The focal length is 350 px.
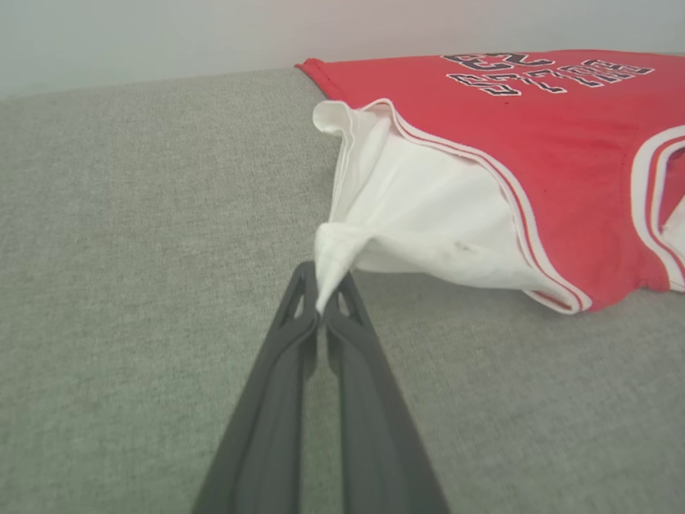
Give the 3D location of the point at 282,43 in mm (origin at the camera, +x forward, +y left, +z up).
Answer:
(445, 79, 281)

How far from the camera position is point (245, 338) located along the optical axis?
0.142m

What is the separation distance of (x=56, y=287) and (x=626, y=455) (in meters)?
0.243

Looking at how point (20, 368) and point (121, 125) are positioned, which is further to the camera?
point (121, 125)

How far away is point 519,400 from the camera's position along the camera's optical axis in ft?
0.445

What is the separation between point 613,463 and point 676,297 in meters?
0.094

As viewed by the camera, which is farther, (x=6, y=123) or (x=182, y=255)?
(x=6, y=123)

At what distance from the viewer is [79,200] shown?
0.183 meters

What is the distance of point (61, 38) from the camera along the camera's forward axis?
1.240ft

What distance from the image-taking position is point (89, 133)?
22.3 centimetres

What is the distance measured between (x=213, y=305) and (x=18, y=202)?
0.137 metres

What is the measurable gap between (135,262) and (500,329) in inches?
6.58

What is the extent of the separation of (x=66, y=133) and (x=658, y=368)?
0.354m

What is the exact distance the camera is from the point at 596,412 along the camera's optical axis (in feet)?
0.443

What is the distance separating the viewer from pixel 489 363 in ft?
0.468

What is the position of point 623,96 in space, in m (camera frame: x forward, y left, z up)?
(0.277, -0.232, 0.133)

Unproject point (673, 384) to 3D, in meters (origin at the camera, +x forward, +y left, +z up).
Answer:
(0.143, -0.139, -0.054)

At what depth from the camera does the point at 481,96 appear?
10.57 inches

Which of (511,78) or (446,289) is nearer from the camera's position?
(446,289)

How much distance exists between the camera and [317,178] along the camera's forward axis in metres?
0.199

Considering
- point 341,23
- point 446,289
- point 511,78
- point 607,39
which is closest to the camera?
point 446,289

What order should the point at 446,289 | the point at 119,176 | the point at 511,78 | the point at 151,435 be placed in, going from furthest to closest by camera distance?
the point at 511,78
the point at 119,176
the point at 446,289
the point at 151,435

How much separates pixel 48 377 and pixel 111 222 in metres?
0.079
